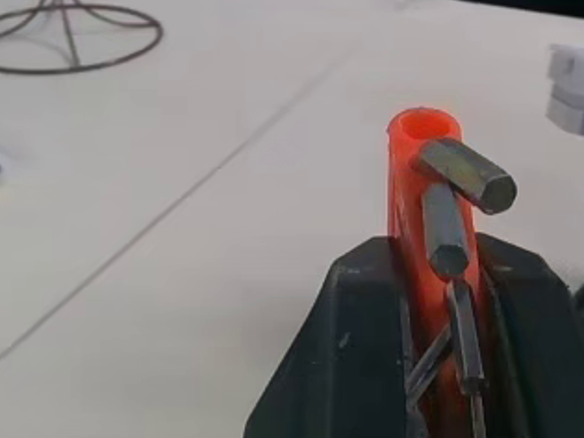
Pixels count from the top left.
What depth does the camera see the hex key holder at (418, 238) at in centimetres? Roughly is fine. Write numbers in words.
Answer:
eight centimetres
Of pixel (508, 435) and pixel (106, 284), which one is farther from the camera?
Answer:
pixel (106, 284)
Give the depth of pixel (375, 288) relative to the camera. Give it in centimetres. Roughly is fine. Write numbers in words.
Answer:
seven centimetres
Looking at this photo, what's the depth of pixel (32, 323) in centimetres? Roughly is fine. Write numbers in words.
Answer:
thirty-two centimetres
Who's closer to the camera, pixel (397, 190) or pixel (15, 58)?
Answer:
pixel (397, 190)
